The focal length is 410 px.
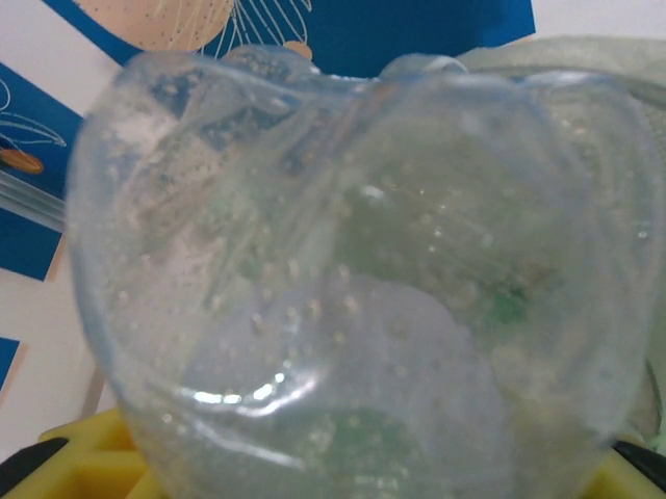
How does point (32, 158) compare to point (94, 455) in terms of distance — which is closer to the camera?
point (94, 455)

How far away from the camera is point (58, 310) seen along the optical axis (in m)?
0.744

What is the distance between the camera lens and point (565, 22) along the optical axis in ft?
1.262

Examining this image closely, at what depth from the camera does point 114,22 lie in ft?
1.363

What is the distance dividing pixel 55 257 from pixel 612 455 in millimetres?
887

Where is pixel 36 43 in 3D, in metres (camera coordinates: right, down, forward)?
(-0.323, -0.227, 0.445)

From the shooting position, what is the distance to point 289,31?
414 mm

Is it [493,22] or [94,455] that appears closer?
[94,455]

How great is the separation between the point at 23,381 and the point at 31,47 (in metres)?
0.532

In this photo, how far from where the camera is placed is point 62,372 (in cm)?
73.1

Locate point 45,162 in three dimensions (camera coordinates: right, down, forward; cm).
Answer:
(-45.5, -13.8, 64.4)

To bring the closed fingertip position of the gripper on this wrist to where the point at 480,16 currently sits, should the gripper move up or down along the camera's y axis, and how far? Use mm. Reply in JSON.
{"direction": "up", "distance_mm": 256}

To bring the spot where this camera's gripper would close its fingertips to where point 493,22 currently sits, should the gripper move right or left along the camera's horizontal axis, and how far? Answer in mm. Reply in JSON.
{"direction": "right", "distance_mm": 155}

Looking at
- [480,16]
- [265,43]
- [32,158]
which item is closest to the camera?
[480,16]

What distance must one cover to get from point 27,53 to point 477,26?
48.9cm

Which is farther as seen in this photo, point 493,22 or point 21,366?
point 21,366

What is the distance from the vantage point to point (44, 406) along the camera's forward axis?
69.6cm

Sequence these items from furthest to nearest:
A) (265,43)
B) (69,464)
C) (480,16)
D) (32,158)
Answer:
(32,158), (265,43), (480,16), (69,464)

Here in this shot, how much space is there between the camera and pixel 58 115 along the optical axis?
1.789ft

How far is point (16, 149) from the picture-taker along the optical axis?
61.6 cm

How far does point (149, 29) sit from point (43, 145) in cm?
31.2

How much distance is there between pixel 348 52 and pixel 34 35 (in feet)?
1.110

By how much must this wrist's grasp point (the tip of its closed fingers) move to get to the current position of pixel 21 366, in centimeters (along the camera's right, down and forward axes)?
(-52.0, 16.2, 58.4)

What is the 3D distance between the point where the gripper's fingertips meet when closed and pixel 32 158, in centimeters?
73.8

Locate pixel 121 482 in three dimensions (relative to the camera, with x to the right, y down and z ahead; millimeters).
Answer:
(-32, 35, 61)

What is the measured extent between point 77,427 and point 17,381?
792 mm

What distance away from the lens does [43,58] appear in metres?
0.464
